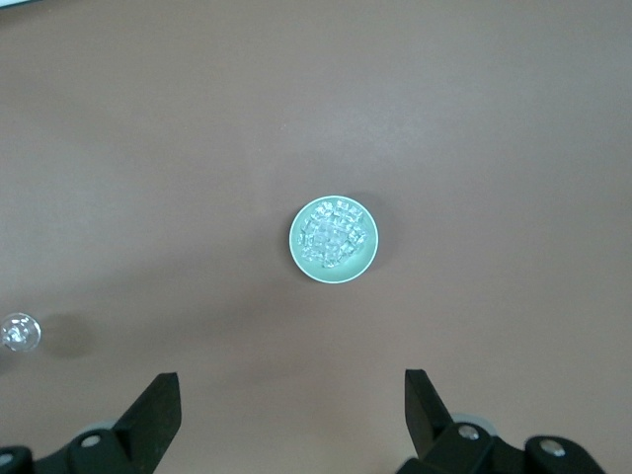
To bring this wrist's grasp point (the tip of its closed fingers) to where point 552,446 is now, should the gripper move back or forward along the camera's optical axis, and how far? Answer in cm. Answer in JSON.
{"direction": "back", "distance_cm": 7.0}

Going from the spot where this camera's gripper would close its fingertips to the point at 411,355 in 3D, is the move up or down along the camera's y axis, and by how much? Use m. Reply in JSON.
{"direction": "down", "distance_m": 0.144}

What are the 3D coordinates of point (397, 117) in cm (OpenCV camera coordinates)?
(12.5, -19.2, 60.2)

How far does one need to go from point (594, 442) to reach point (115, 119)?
3.270 feet

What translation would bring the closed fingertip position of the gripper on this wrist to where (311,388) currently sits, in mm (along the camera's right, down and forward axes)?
(-1, 204, 507)

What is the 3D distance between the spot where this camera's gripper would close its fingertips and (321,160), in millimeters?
486

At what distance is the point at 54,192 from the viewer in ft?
2.044

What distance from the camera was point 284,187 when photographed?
2.033 ft

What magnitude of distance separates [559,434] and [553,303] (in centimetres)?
24.8

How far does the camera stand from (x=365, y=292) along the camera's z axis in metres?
0.644

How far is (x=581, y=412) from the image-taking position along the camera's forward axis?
0.674 metres

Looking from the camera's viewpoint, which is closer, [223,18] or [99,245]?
[223,18]

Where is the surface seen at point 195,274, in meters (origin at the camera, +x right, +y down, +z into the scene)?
(-0.207, 0.060, 0.641)

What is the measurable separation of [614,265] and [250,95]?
0.661 m

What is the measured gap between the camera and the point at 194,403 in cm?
67.6

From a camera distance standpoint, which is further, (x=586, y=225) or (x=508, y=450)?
(x=586, y=225)

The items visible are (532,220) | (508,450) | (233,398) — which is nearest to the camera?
(508,450)

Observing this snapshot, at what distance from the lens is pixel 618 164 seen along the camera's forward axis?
60.9 centimetres

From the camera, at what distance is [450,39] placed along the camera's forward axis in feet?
1.915

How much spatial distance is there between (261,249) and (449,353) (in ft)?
1.214

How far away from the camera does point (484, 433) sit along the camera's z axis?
103 millimetres

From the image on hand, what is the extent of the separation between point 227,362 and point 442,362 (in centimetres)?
37.5

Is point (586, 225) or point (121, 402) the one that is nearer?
point (586, 225)

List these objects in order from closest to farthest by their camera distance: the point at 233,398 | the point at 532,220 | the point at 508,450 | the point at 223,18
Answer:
the point at 508,450, the point at 223,18, the point at 532,220, the point at 233,398

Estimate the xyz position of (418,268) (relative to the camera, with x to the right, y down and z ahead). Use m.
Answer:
(0.166, 0.049, 0.637)

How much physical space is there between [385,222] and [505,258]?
0.210 meters

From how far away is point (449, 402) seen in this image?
673 millimetres
